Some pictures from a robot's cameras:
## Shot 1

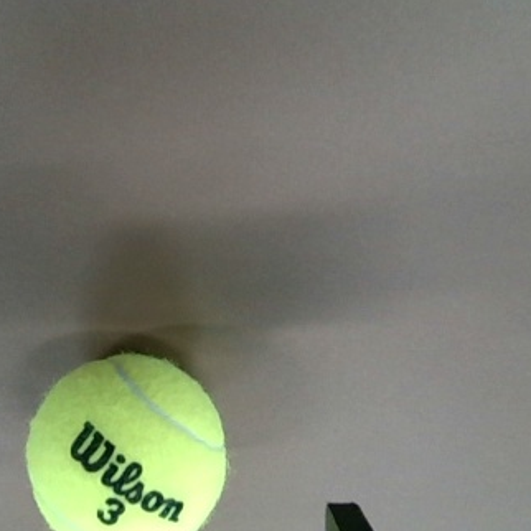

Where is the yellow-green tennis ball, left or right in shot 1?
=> left
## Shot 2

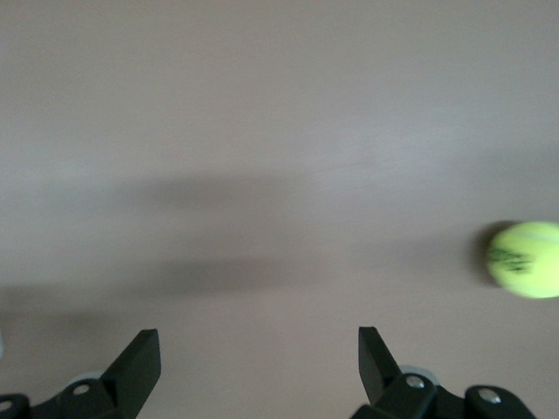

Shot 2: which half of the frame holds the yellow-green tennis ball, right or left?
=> right
